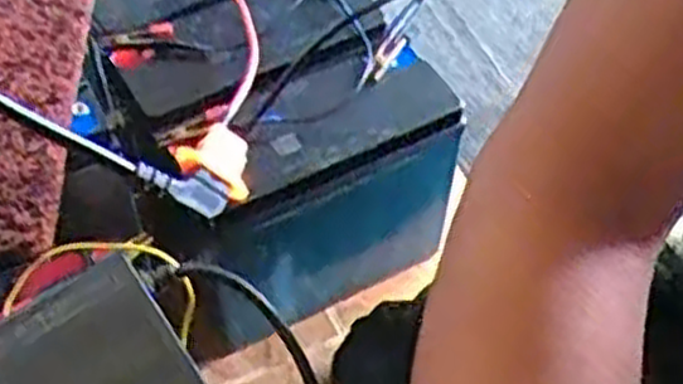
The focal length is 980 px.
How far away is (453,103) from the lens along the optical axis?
0.60m

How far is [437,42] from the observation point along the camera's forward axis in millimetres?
830

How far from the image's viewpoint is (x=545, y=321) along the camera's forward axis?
1.082 ft

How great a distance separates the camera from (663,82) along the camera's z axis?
334 millimetres

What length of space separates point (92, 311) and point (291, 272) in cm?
22.4

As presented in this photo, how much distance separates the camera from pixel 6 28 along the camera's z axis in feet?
1.72

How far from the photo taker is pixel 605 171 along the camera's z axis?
33.9 cm

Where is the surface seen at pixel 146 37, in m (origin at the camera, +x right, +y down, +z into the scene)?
(-0.122, -0.097, 0.611)

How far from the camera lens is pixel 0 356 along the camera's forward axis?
0.40 metres

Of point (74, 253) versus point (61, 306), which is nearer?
point (61, 306)

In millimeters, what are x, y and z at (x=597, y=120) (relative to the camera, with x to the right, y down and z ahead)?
(88, -25, 343)

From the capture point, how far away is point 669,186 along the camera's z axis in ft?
1.10

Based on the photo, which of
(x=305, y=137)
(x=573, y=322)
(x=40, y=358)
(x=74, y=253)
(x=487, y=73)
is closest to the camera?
(x=573, y=322)

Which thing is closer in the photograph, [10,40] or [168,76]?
[10,40]

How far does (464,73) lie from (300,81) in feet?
0.88

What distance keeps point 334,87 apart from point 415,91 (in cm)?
4.9

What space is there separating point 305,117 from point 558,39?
240 millimetres

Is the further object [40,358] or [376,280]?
[376,280]

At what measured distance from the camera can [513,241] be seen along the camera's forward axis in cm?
34.5

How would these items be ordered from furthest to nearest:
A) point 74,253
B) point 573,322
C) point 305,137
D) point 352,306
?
point 352,306, point 305,137, point 74,253, point 573,322

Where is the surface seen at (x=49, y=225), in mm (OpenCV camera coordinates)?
(-144, 17, 479)

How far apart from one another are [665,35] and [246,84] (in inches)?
11.39
